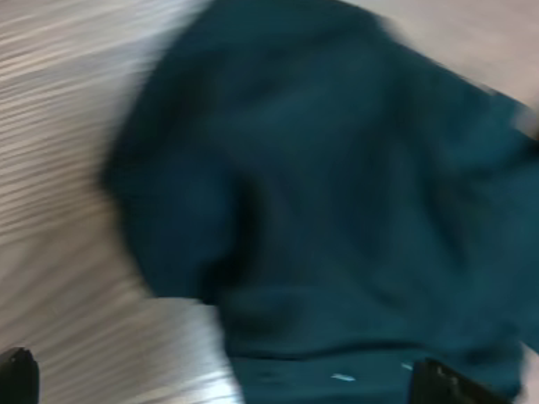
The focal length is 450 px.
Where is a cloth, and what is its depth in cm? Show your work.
Location: (393, 235)
Opposite edges: (159, 62), (523, 345)
Apparent span = sqrt((523 - 159)^2 + (345 - 62)^2) = 461 px
Real span ≈ 30.7 cm
Distance = focal length * real span / apparent span = 450 * 30.7 / 461 = 30.0 cm
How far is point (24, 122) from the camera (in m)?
0.263
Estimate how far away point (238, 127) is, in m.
0.257
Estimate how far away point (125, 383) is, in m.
0.291
